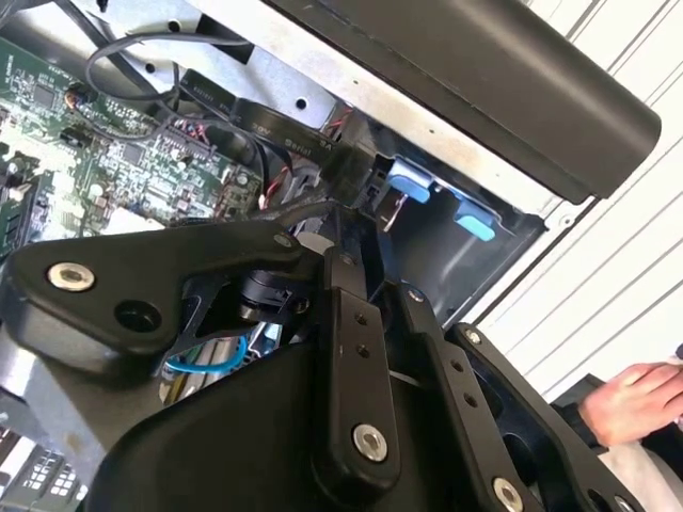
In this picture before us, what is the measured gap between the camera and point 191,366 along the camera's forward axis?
25.1 centimetres

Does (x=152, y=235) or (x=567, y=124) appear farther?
(x=567, y=124)

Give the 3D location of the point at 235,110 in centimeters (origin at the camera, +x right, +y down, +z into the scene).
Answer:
(-2.6, -3.6, 10.5)

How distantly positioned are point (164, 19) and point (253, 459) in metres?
0.184

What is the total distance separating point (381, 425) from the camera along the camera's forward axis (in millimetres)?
70

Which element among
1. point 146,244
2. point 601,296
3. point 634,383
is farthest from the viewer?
point 634,383

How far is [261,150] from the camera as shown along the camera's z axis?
0.924 ft

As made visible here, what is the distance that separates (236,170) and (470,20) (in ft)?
0.683

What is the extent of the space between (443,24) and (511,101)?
3.1 centimetres

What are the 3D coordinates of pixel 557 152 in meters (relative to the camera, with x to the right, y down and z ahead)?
(0.070, -0.033, 0.135)

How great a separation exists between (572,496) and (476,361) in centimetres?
3.7

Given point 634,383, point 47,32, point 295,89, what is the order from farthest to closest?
point 634,383 > point 47,32 > point 295,89

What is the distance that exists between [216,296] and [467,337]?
2.68 inches

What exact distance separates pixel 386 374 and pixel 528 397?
0.044 m

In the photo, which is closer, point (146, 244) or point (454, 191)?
point (146, 244)

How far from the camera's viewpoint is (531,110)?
0.129 meters

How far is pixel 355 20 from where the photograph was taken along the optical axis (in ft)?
0.381

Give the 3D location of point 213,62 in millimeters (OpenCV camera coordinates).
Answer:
(-56, -85, 186)

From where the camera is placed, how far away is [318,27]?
0.117 metres

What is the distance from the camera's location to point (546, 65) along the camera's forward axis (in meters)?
0.126

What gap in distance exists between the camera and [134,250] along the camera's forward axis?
8.2 centimetres

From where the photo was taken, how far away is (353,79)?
0.125 metres

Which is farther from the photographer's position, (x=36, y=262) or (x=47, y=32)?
(x=47, y=32)
